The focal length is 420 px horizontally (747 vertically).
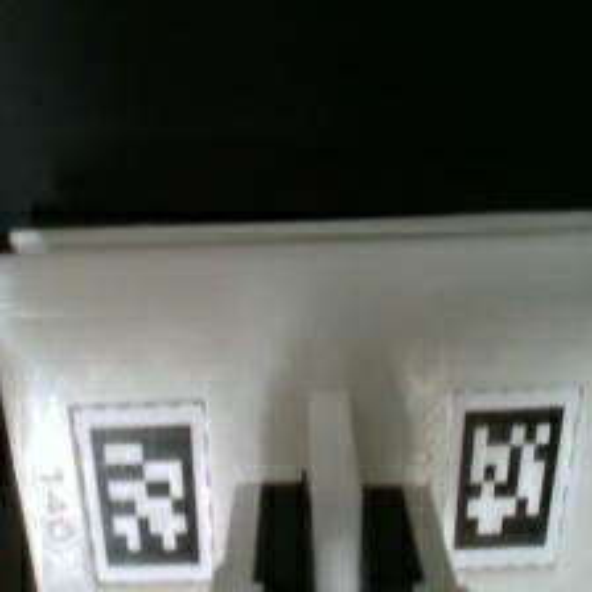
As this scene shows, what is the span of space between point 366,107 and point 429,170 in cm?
1.7

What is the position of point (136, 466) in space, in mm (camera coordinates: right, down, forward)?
(-33, 20, 83)

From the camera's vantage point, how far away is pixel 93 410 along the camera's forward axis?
0.265ft

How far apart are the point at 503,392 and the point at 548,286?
14mm

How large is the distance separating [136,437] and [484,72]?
0.276 feet

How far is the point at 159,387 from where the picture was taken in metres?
0.080

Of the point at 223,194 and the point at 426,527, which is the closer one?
the point at 426,527

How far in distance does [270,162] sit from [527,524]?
0.069 m

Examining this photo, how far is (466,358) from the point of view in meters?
0.080

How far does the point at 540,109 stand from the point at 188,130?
77 millimetres

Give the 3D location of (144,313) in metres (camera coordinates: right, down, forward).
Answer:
(-0.029, 0.002, 0.077)

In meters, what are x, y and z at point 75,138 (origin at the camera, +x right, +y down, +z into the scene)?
(-0.049, -0.019, 0.092)

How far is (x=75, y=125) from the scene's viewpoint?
0.299 ft

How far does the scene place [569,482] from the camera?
8.5cm

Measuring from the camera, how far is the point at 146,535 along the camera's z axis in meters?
0.087

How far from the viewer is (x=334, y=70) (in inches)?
3.53

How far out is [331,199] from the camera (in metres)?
0.096

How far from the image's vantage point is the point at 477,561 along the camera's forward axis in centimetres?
8.9
